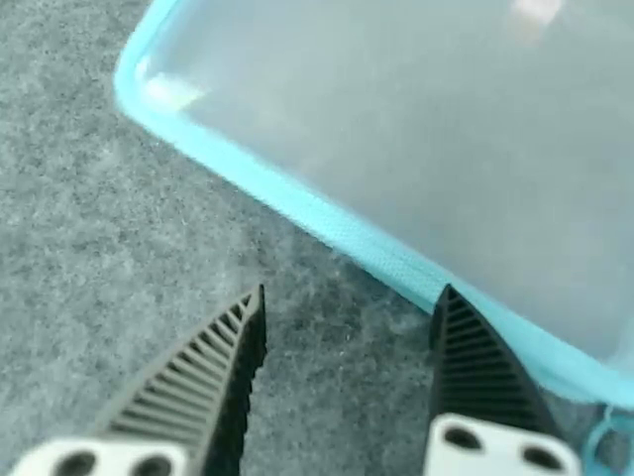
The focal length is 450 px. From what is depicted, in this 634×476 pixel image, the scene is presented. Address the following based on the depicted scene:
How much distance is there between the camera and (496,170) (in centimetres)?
14.9

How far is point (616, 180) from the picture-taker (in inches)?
5.73

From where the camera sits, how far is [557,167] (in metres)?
0.15

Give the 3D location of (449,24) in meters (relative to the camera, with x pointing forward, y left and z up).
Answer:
(0.162, -0.048, 0.079)

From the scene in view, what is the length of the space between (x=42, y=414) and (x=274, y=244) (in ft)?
0.30

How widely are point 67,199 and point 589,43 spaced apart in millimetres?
191

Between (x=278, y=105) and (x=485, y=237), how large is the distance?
0.08m

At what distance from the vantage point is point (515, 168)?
149 mm

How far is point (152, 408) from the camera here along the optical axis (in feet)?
0.28

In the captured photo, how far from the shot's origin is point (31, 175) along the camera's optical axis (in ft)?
0.53

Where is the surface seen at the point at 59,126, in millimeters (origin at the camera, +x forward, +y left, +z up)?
(164, 94, 43)

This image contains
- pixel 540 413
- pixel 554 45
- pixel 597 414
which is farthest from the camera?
pixel 554 45

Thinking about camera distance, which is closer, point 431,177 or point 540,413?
point 540,413

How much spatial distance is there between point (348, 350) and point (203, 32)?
0.13 m

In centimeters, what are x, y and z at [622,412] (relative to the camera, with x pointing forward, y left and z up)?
(13.1, -9.0, -5.0)

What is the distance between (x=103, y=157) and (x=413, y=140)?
4.32 inches

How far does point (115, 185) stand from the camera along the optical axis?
0.16 metres

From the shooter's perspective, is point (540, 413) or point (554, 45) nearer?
point (540, 413)

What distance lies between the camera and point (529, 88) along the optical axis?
0.15 m

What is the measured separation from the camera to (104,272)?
152 mm

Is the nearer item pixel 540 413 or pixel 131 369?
pixel 540 413

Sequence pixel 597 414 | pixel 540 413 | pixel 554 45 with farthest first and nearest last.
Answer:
pixel 554 45
pixel 597 414
pixel 540 413

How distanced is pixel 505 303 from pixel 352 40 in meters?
0.11
